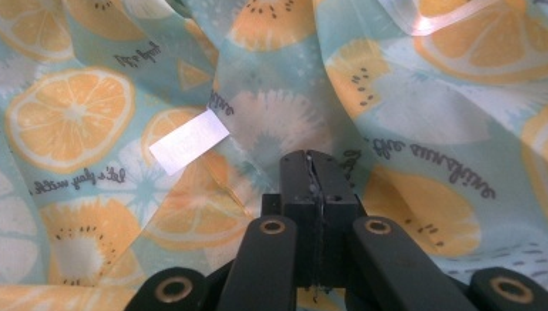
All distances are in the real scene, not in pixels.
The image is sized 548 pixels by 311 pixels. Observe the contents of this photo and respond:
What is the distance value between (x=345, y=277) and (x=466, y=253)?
0.041 m

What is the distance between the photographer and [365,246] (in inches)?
2.48

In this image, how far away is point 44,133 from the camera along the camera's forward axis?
5.12 inches

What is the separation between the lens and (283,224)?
7.1 centimetres

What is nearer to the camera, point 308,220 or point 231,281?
point 231,281

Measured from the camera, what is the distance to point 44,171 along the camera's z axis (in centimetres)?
12.4

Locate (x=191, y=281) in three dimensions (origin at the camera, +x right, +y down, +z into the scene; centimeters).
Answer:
(-1.5, 2.3, 5.6)

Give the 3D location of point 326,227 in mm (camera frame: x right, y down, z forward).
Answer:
(13, 18, 77)

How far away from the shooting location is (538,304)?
5.0 cm

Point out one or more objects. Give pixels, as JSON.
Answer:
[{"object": "small white tag", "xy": [190, 140]}]

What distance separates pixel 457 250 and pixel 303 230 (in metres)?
0.049

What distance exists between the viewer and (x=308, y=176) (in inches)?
3.65

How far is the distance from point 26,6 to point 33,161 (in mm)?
66

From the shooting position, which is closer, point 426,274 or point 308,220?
point 426,274

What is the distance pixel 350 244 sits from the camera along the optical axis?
7.0cm

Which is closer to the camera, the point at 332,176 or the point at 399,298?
the point at 399,298

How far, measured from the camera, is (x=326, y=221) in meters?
0.077
